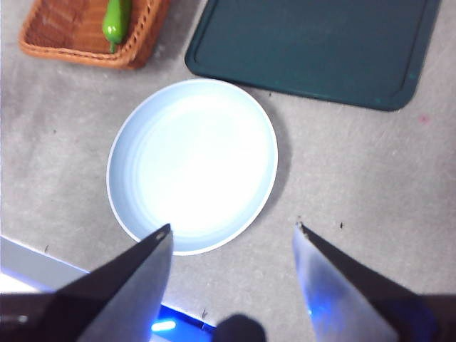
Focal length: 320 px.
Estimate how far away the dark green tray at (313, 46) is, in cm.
36.0
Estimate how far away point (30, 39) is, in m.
0.423
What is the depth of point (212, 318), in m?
0.320
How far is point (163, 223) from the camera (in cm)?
36.3
